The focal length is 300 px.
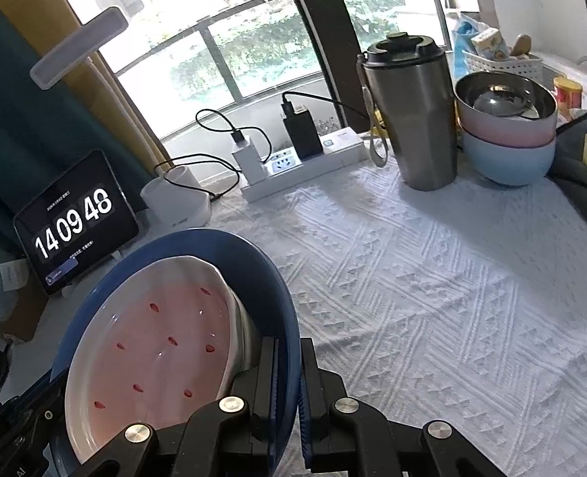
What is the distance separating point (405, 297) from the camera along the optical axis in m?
0.240

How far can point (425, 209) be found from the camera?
0.304 meters

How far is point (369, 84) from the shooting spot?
27.9 cm

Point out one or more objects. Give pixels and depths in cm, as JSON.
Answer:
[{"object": "steel tumbler", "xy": [414, 117], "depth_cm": 26.7}, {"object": "power strip", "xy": [300, 164], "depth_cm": 41.2}, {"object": "white textured cloth", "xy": [457, 312], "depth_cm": 21.2}]

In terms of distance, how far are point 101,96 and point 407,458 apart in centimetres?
52.5

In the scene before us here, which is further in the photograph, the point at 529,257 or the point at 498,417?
the point at 529,257

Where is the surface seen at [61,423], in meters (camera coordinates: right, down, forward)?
(-0.133, 0.103, 0.111)

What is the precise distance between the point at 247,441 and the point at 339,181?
357 mm

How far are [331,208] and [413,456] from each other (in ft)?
1.030

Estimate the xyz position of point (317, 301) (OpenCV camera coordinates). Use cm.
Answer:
(2.2, 5.7, 27.1)

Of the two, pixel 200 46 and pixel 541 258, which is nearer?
pixel 541 258

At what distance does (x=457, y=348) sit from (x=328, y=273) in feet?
0.460

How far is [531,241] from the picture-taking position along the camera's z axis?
0.731 feet

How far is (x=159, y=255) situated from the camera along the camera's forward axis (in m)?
0.173

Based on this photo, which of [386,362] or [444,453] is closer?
[444,453]

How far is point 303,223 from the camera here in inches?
14.11

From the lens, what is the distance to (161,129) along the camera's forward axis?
6.109 ft

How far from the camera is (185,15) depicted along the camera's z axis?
4.449ft
